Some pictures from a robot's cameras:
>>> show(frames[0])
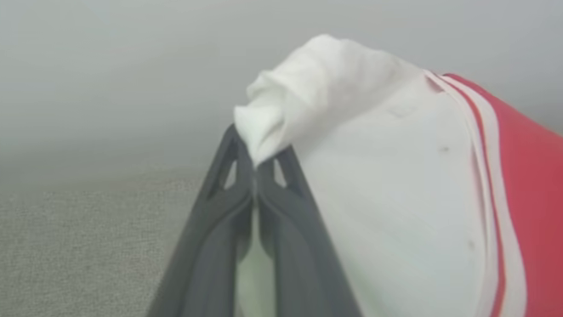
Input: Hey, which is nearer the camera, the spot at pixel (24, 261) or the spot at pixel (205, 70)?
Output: spot at pixel (24, 261)
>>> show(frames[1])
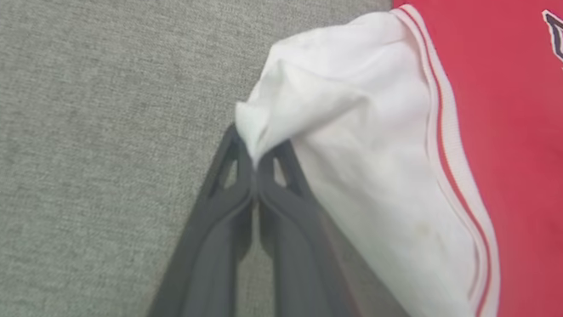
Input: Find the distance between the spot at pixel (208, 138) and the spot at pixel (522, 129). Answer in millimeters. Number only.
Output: 143
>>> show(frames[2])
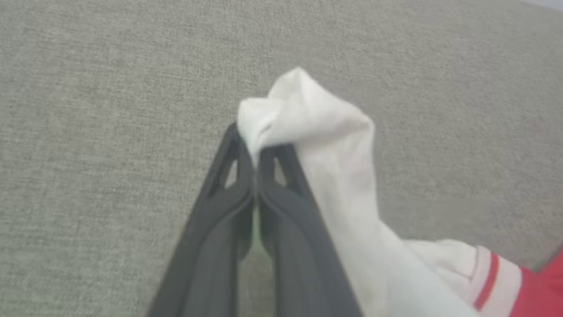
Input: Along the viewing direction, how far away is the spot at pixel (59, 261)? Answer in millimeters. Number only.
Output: 132
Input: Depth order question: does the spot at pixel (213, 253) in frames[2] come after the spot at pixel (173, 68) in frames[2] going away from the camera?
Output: No
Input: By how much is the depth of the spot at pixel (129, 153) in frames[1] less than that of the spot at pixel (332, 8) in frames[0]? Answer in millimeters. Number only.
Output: 299
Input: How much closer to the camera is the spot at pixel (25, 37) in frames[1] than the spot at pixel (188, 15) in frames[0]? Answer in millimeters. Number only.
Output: 266
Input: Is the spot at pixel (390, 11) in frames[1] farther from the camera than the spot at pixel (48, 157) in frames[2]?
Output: Yes
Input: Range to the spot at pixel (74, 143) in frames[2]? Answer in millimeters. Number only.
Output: 155
